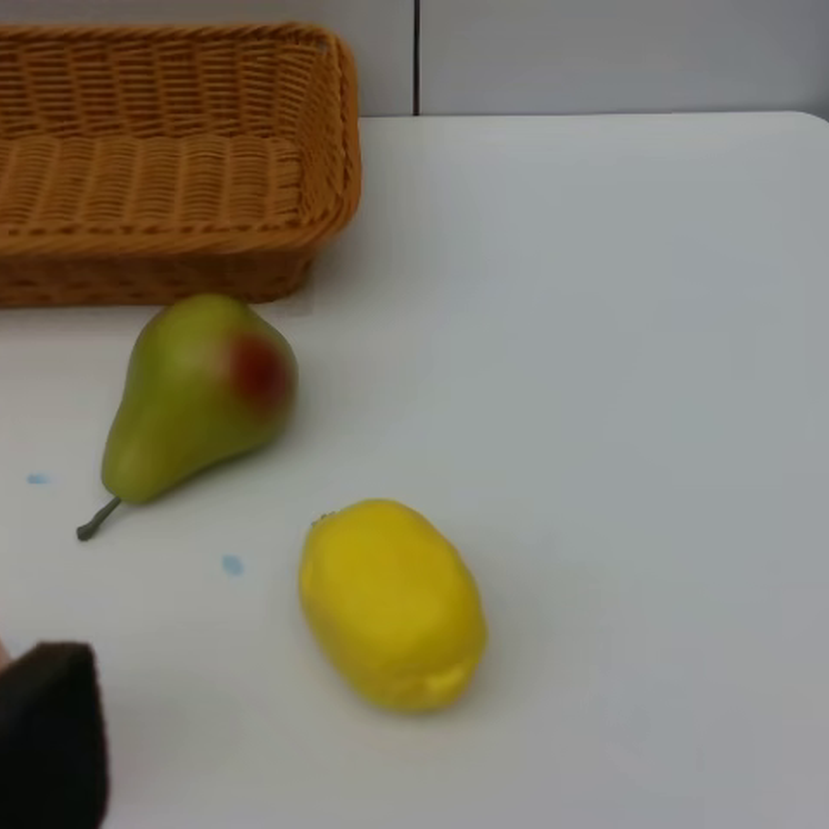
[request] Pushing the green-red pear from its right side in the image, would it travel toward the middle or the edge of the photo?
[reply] the edge
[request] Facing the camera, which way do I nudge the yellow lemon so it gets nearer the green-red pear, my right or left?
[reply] right
